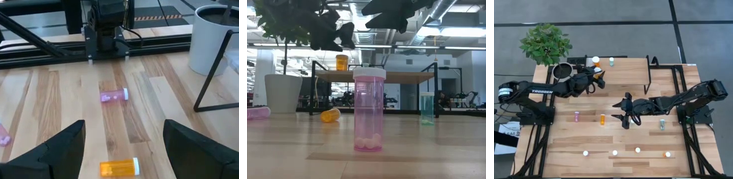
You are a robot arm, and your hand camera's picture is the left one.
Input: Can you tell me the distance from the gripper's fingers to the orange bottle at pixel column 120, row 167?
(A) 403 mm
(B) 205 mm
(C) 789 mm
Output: (B)
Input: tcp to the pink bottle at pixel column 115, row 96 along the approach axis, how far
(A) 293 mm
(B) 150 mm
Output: (A)
